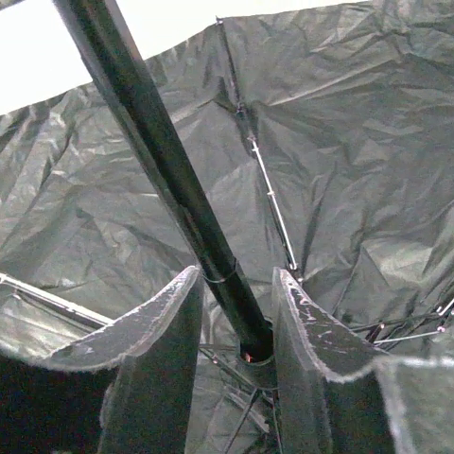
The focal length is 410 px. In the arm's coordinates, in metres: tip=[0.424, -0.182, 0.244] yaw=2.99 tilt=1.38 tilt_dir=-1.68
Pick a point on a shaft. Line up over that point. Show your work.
Shaft: at (138, 123)
Going straight down, the gripper lands at: (237, 277)
Gap right in the picture ≈ -0.004 m
Gap up in the picture ≈ 0.004 m
Picture right, in the arm's axes = (cos(yaw), sin(yaw)) = (cos(2.99), sin(2.99)) = (-0.989, 0.151)
Picture up, in the arm's axes = (-sin(yaw), cos(yaw)) = (-0.151, -0.989)
Move = gap right × picture right + gap up × picture up = -0.004 × (-0.989, 0.151) + 0.004 × (-0.151, -0.989) = (0.003, -0.005) m
Goal = tip + move = (0.424, -0.182) + (0.003, -0.005) = (0.427, -0.187) m
Distance to move = √(0.003² + (-0.005)²) = 0.006 m
Lined up to begin with (within 0.02 m)? 0.006 < 0.02, so yes
